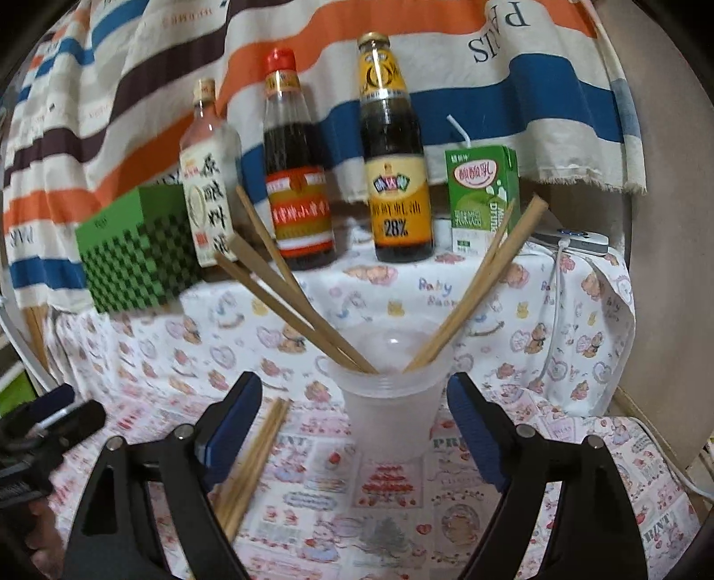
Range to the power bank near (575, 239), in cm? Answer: 22.1 cm
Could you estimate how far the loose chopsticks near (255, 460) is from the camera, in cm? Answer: 21.6 cm
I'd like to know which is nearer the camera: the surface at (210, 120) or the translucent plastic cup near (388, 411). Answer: the translucent plastic cup near (388, 411)
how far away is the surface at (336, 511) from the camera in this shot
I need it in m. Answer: 0.164 m
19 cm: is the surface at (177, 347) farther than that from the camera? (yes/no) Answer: yes
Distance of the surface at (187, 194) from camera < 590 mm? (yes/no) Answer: yes
